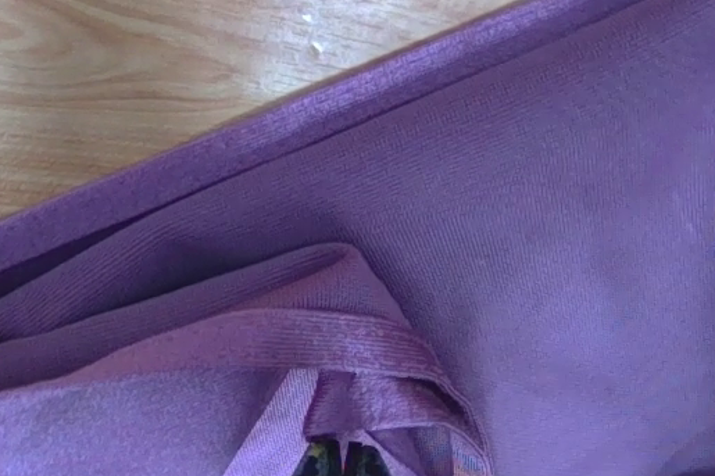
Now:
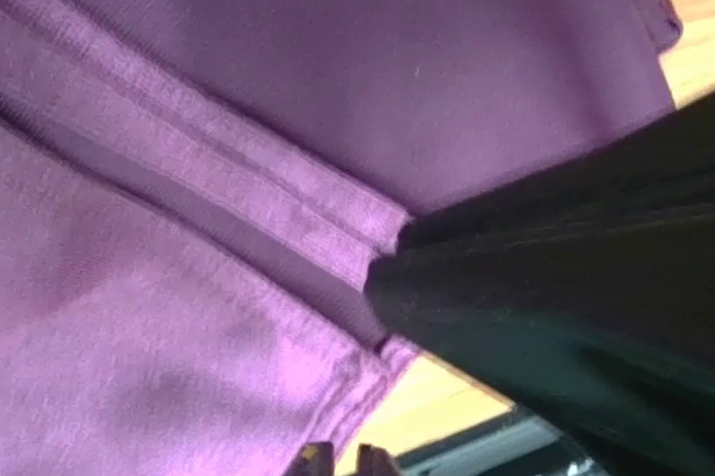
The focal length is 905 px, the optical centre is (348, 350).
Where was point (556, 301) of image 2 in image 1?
moved
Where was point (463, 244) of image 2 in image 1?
moved
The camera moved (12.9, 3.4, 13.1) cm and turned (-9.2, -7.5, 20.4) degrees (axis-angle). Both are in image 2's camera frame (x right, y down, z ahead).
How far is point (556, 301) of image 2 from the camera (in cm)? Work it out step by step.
Same point in image 1: it moved, so can't triangulate
Depth by eye ≈ 8.1 cm
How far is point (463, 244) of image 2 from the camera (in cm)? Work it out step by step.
Same point in image 1: it moved, so can't triangulate
Depth by eye ≈ 10.0 cm
